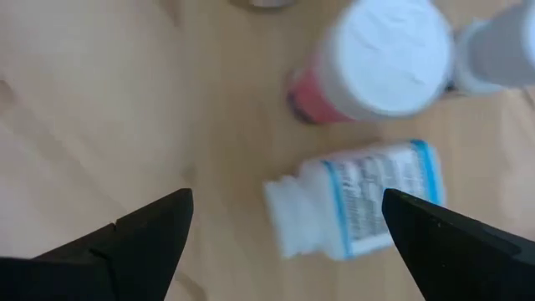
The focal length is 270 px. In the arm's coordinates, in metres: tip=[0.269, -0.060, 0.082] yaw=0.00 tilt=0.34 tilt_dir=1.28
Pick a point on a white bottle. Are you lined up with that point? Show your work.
White bottle: at (323, 203)
Going straight down, the gripper lands at: (278, 184)
Offset right in the picture ≈ 0.017 m
Offset up in the picture ≈ -0.005 m
Picture right, in the arm's axes = (cos(yaw), sin(yaw)) = (cos(0.00), sin(0.00)) = (1.000, 0.000)
Picture up, in the arm's axes = (-sin(yaw), cos(yaw)) = (0.000, 1.000)
Move = offset right × picture right + offset up × picture up = 0.017 × (1.000, 0.000) + (-0.005) × (0.000, 1.000) = (0.017, -0.005) m
Goal = tip + move = (0.269, -0.060) + (0.017, -0.005) = (0.286, -0.065) m
Distance to move = √(0.017² + (-0.005)²) = 0.018 m
Lined up (within 0.02 m)? 0.018 < 0.02, so yes
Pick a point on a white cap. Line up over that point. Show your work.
White cap: at (383, 70)
Going straight down, the gripper lands at: (278, 184)
Offset right in the picture ≈ 0.021 m
Offset up in the picture ≈ 0.044 m
Picture right, in the arm's axes = (cos(yaw), sin(yaw)) = (cos(0.00), sin(0.00)) = (1.000, 0.000)
Picture up, in the arm's axes = (-sin(yaw), cos(yaw)) = (0.000, 1.000)
Move = offset right × picture right + offset up × picture up = 0.021 × (1.000, 0.000) + 0.044 × (0.000, 1.000) = (0.021, 0.044) m
Goal = tip + move = (0.269, -0.060) + (0.021, 0.044) = (0.290, -0.016) m
Distance to move = √(0.021² + 0.044²) = 0.049 m
Lined up before moving (within 0.02 m)? 0.049 ≥ 0.02, so no
